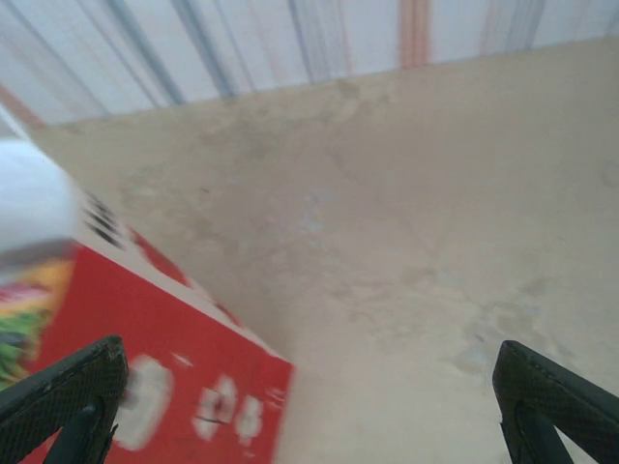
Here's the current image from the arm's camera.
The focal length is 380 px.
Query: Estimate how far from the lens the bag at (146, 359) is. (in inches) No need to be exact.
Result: Around 7 in.
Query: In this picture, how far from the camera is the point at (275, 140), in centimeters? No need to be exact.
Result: Around 51 cm.
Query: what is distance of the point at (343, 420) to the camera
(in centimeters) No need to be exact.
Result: Around 34 cm.
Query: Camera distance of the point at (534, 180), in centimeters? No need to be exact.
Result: Around 40 cm.
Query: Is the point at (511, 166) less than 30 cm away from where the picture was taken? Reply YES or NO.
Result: NO.
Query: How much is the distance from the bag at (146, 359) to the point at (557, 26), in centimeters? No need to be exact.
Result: Around 56 cm.
